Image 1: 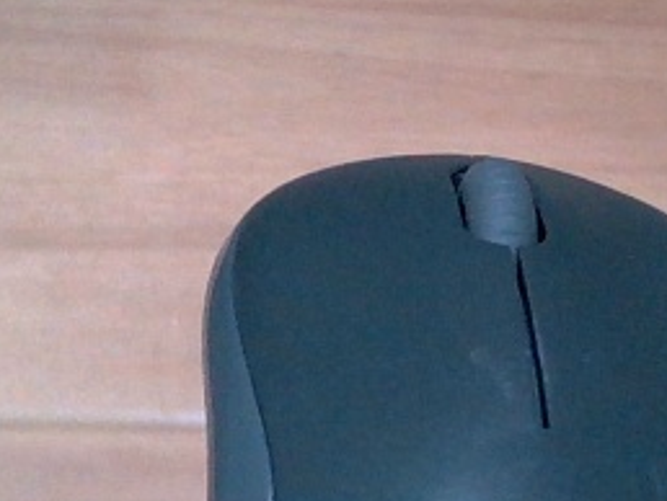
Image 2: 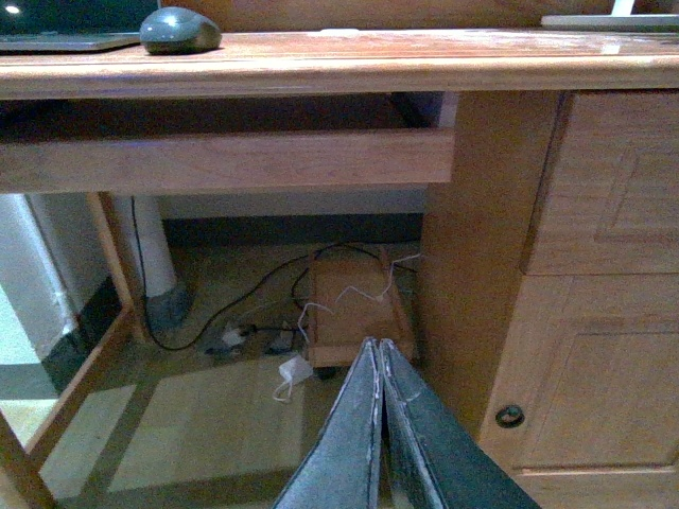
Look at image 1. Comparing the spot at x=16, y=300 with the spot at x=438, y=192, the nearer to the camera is the spot at x=438, y=192.
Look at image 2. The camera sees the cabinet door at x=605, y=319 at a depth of 51.4 centimetres.
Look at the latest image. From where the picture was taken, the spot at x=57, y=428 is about 89.3 centimetres away.
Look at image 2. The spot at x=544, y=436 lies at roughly 62.6 centimetres from the camera.
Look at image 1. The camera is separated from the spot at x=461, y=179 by 11.0 centimetres.
